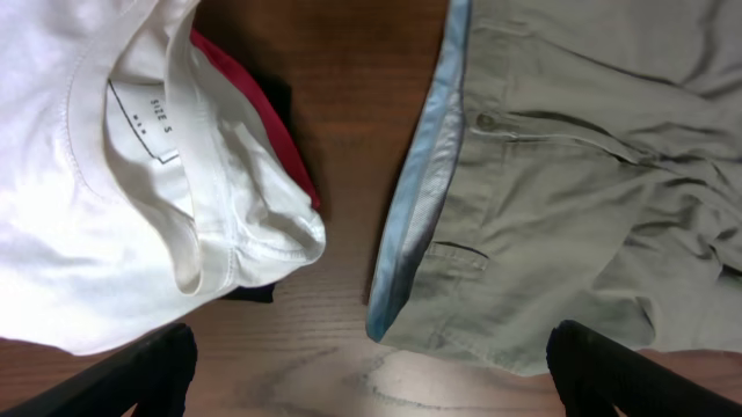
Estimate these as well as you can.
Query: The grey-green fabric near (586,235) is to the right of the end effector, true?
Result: yes
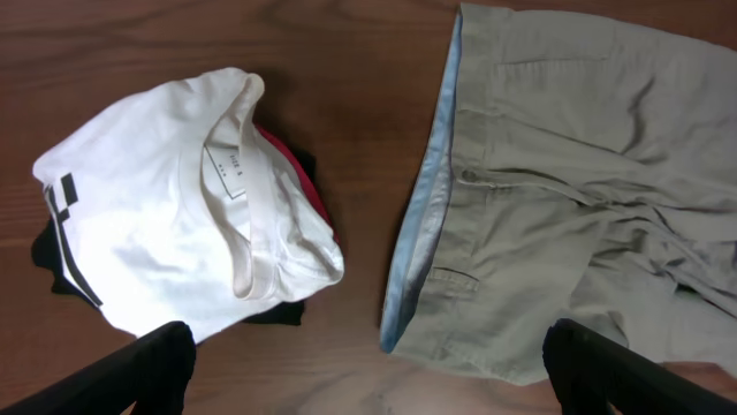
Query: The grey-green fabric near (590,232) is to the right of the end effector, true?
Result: yes
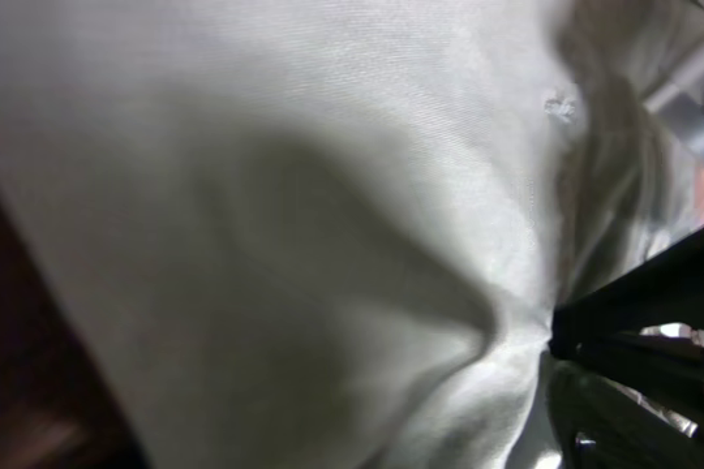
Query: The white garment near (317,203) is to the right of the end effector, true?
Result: no
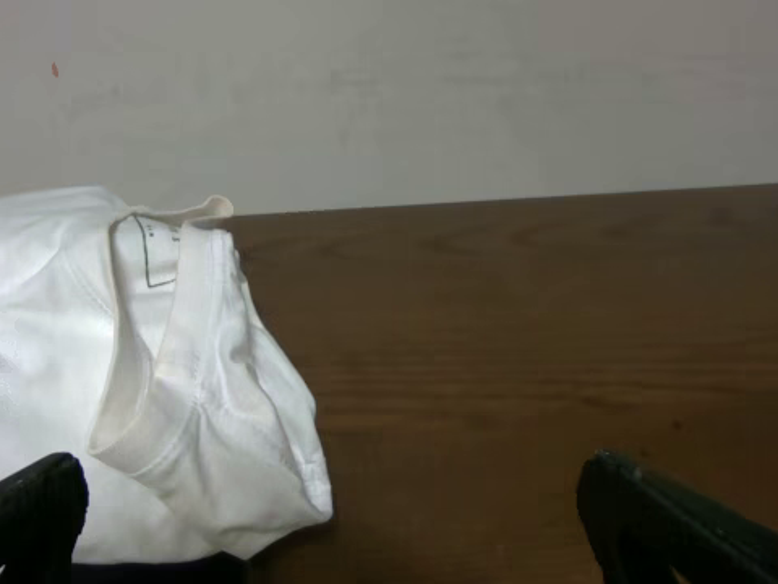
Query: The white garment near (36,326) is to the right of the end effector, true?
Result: no
